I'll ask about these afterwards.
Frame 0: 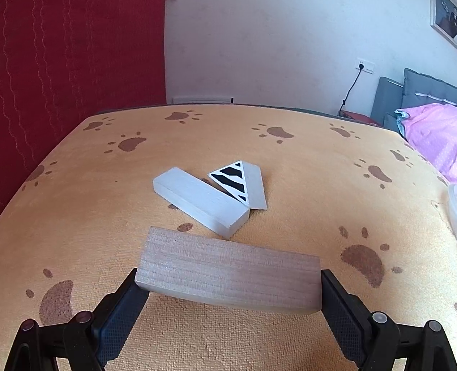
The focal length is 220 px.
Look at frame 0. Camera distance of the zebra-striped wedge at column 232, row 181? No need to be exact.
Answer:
About 7 inches
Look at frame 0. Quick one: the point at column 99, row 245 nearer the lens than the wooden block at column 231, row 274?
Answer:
No
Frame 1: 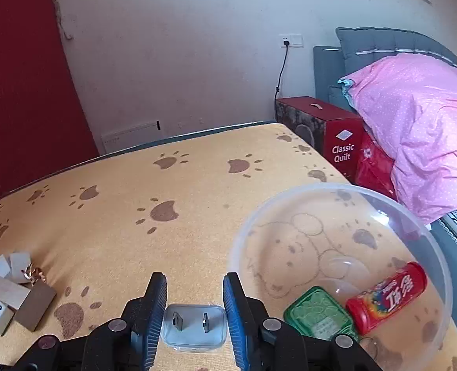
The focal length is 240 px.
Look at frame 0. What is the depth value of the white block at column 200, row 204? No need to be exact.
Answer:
About 7 inches
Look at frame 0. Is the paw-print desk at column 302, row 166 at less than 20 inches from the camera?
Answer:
Yes
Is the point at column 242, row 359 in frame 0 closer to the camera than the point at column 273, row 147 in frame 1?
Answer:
Yes
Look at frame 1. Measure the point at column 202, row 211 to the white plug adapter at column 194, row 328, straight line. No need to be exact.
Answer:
About 8 inches
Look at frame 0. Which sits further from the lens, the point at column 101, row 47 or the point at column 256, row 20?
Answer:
The point at column 256, row 20
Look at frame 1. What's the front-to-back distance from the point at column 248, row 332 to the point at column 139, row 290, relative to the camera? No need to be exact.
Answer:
About 6 inches
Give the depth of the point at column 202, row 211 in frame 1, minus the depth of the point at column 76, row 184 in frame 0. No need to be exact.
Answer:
3 inches
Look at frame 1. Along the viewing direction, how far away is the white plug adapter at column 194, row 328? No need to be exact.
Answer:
About 4 inches
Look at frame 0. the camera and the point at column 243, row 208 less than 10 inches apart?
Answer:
Yes
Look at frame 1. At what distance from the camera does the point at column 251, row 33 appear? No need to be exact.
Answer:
About 51 inches
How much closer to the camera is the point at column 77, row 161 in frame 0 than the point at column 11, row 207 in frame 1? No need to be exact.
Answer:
5 inches
